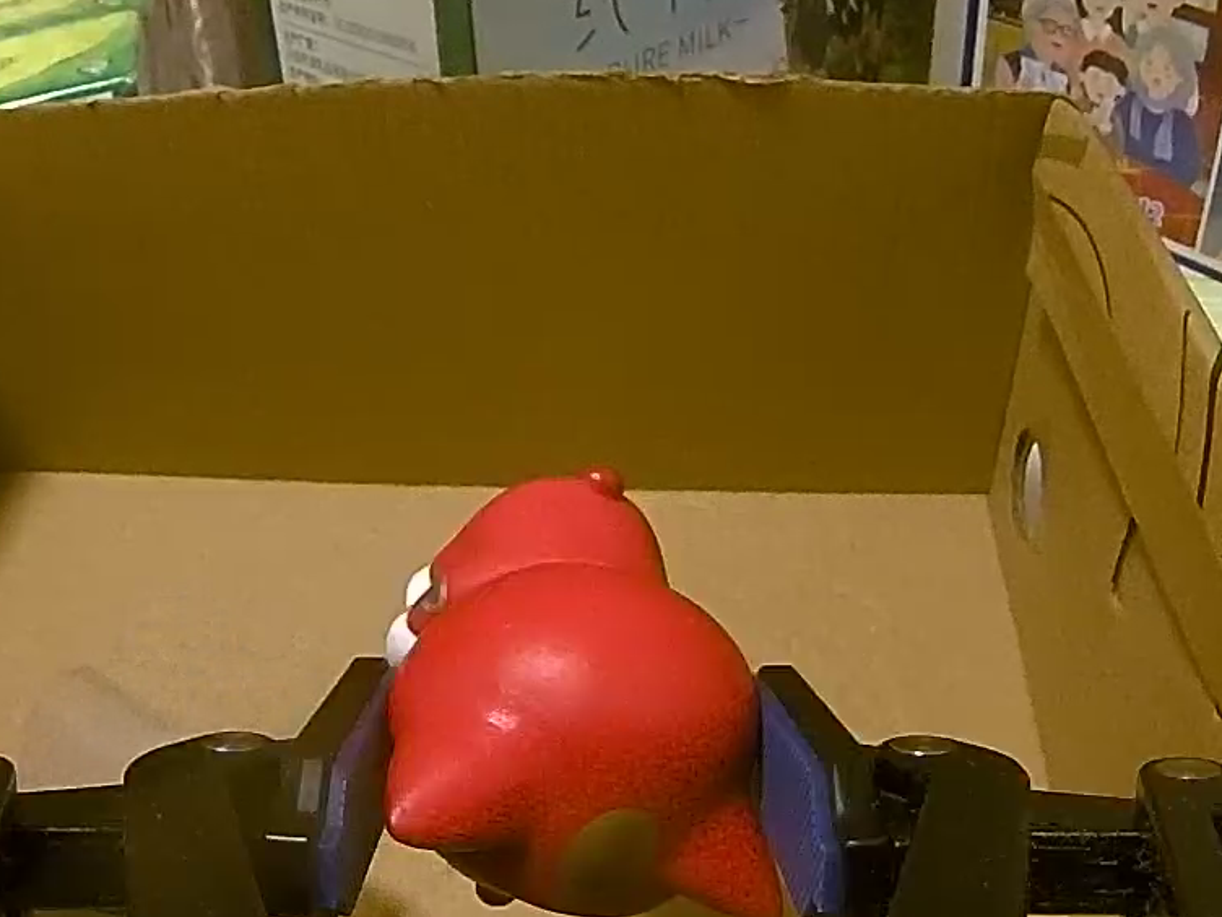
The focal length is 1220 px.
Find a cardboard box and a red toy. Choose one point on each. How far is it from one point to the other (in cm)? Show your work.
Cardboard box: at (449, 265), depth: about 31.0 cm
Red toy: at (571, 716), depth: about 11.7 cm
Gap in the image plane: about 7.3 cm
Depth gap = 31.0 - 11.7 = 19.3 cm
Total distance = sqrt(gap in the image plane^2 + depth gap^2) = sqrt(7.3^2 + 19.3^2) = 20.6 cm
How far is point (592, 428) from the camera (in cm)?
34.0
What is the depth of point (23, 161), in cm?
29.9
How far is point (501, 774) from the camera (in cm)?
11.4
